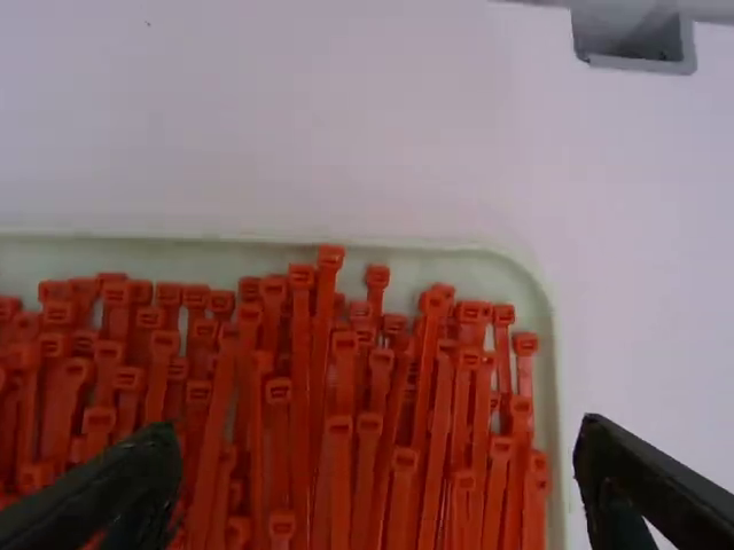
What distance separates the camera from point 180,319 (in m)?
0.17

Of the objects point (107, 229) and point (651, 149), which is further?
point (651, 149)

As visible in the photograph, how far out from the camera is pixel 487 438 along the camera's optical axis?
0.17 meters

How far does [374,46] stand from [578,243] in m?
0.13

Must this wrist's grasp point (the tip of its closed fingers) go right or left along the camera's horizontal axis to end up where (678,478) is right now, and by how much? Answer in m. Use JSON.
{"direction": "right", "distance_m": 0.044}

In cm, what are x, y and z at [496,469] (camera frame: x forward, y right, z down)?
(17.0, 4.5, 7.2)

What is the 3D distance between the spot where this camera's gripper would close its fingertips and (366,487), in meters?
0.08

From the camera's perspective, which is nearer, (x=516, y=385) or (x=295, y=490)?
(x=295, y=490)

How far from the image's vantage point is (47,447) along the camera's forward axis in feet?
0.48

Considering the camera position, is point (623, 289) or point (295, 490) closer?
point (295, 490)

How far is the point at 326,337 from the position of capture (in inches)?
6.45

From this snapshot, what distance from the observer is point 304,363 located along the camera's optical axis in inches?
6.36

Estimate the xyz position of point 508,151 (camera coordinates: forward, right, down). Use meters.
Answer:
(0.205, 0.060, -0.059)

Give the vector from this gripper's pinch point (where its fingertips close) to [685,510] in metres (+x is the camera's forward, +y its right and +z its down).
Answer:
(-0.033, 0.043, -0.002)

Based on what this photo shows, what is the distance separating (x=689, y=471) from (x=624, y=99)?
206 mm

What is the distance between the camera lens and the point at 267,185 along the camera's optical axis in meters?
0.18

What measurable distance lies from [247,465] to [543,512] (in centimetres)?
11.4

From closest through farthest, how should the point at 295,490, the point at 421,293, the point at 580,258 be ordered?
the point at 295,490 → the point at 421,293 → the point at 580,258

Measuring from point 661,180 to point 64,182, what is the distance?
0.26 metres

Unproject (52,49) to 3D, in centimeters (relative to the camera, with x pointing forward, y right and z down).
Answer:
(18.1, -13.2, -9.4)

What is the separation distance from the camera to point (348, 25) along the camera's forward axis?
8.00 inches

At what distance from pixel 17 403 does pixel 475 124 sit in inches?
8.15

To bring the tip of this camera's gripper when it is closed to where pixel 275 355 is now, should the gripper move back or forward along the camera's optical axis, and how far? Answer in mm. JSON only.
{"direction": "forward", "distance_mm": 68}

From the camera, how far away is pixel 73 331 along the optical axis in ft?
0.51

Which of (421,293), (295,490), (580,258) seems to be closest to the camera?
(295,490)

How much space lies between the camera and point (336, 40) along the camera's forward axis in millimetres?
201

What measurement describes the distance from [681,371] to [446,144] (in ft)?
0.48
